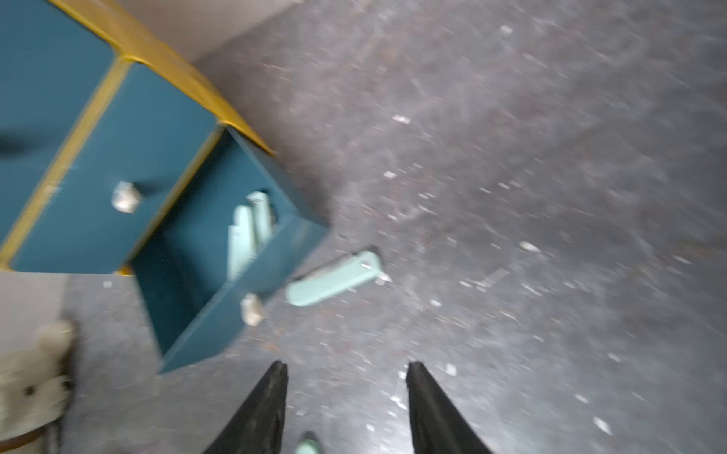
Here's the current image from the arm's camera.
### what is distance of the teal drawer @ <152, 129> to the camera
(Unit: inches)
7.8 in.

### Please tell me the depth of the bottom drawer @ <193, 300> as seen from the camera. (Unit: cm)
29.9 cm.

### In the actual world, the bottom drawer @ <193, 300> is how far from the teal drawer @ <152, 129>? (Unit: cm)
18.4 cm.

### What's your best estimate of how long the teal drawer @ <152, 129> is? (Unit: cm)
17.5 cm.

